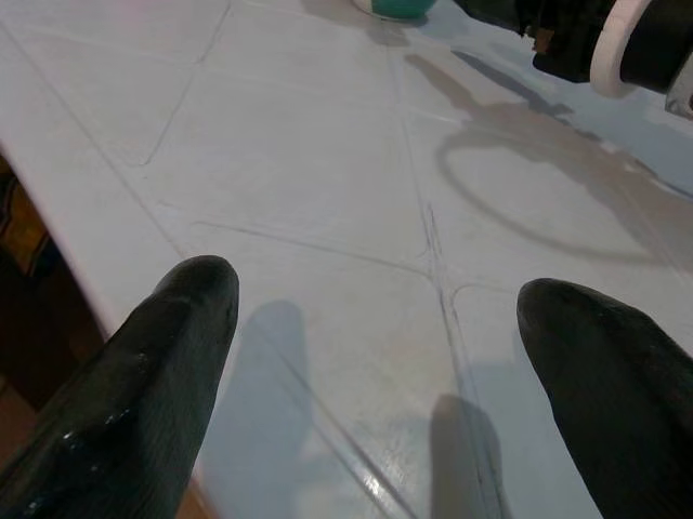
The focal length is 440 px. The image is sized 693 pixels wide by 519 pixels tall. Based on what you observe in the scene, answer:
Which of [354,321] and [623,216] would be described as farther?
[623,216]

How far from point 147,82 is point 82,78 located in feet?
0.093

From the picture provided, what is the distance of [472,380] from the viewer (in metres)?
0.130

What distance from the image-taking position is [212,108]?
206 mm

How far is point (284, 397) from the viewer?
0.385ft

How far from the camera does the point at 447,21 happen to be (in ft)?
1.119

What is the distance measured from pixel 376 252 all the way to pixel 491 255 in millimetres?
46

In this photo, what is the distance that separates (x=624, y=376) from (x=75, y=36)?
0.933ft

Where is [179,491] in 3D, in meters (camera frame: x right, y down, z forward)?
(-0.028, 0.037, 0.071)

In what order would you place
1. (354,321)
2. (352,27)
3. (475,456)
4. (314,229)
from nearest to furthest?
(475,456) → (354,321) → (314,229) → (352,27)

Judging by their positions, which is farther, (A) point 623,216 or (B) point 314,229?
(A) point 623,216

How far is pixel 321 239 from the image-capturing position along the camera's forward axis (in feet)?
0.527

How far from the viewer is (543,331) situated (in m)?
0.093

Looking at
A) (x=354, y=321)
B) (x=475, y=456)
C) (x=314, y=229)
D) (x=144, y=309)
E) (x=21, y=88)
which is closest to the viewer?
(x=144, y=309)

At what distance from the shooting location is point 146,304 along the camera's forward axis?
7.6 cm

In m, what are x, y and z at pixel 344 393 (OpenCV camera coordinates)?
(-0.001, 0.036, 0.121)

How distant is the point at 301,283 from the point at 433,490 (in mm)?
71

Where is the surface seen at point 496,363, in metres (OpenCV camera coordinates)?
(0.045, 0.031, 0.135)

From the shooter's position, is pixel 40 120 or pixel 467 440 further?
pixel 40 120

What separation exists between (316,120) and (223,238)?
91 mm

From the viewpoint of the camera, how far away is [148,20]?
258mm

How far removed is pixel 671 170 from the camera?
0.791ft

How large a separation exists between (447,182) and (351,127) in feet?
0.183
